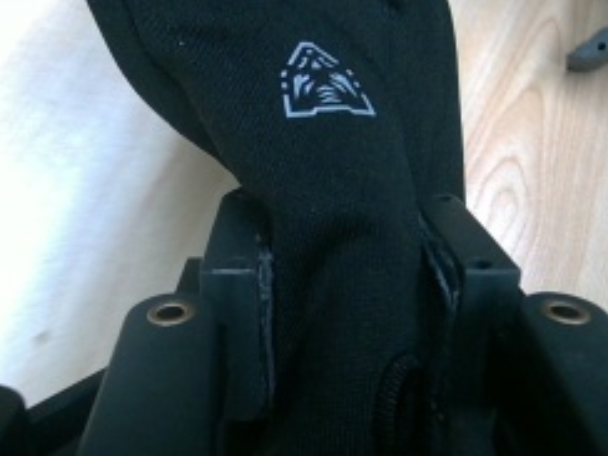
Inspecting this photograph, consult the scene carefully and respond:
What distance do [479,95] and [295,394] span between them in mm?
168

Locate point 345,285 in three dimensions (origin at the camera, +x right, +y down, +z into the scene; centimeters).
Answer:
(0.6, 0.9, 8.5)

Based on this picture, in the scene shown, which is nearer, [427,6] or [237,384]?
[237,384]

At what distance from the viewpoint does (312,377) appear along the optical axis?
0.271 feet

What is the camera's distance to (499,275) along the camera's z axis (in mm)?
80

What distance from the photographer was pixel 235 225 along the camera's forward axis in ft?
0.309

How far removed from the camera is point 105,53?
0.187 metres

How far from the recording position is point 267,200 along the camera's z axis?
3.55 inches

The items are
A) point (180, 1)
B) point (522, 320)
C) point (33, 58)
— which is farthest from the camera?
point (33, 58)

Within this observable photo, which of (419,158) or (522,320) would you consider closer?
(522,320)

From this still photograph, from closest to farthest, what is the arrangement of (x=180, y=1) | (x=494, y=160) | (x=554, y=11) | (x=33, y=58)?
(x=180, y=1), (x=33, y=58), (x=494, y=160), (x=554, y=11)

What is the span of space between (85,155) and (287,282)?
0.374 feet

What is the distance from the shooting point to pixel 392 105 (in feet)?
0.339

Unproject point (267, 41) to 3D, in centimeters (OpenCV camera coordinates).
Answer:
(-0.7, -3.3, 9.7)

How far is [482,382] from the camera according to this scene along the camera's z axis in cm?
8.5

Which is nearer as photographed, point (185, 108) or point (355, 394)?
point (355, 394)

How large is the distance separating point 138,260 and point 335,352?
0.330ft

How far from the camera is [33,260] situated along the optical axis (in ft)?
0.522

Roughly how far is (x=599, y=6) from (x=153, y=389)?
0.878ft

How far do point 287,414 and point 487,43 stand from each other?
0.632ft

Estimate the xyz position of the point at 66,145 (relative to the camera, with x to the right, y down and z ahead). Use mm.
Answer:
(-77, -26, 173)

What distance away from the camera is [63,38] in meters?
0.186

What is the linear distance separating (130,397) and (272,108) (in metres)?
0.053
